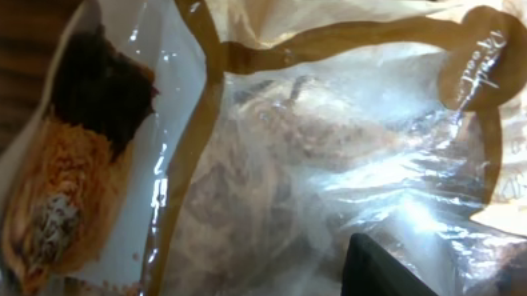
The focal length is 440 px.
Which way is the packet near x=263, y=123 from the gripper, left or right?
The packet near x=263, y=123 lies to the gripper's right.

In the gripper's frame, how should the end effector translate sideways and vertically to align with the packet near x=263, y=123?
Aligning the claw with the packet near x=263, y=123 in the gripper frame takes 0.012 metres to the right and 0.026 metres up.

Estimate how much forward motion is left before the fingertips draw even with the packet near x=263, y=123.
The remaining forward travel before the fingers are even with the packet near x=263, y=123 is 0.014 metres.

